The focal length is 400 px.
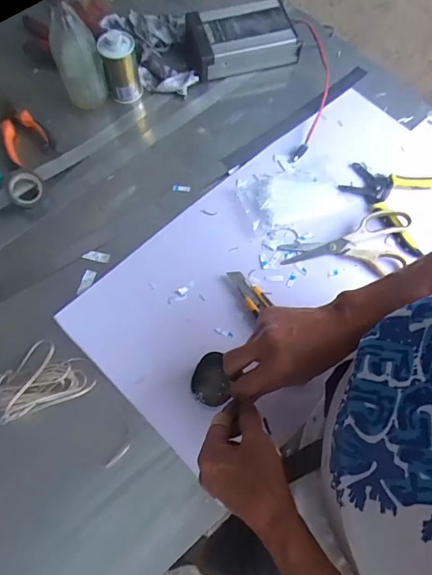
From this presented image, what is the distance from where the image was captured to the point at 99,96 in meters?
0.68

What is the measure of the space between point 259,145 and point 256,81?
0.12 metres

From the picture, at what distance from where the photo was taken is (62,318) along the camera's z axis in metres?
0.52

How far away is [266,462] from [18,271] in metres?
0.40

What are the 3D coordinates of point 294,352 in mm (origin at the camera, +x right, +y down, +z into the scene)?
(73, 62, 372)

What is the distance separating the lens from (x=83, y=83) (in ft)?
2.18

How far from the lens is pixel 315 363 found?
1.248 feet

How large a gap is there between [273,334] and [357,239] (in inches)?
10.91

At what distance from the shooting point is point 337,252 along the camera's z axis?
22.53 inches

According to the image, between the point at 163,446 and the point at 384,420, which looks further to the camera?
the point at 163,446

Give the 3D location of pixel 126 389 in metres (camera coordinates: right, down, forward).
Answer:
(-0.114, 0.131, 0.498)

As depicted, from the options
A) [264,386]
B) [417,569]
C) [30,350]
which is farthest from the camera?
[30,350]

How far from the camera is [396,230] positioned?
1.871 ft

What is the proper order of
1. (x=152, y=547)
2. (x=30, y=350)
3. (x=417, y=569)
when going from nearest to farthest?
1. (x=417, y=569)
2. (x=152, y=547)
3. (x=30, y=350)

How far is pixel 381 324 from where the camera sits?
0.34m

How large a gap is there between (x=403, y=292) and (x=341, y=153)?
1.106ft

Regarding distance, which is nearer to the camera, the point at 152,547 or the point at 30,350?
the point at 152,547

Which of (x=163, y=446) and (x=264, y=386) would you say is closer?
(x=264, y=386)

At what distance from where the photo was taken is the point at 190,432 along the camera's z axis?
48.2 cm

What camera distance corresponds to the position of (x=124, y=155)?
74.8cm

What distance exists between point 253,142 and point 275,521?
59.4cm

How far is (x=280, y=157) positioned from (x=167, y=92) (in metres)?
0.25

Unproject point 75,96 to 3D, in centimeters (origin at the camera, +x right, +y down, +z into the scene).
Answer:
(-23.9, -32.3, 67.8)
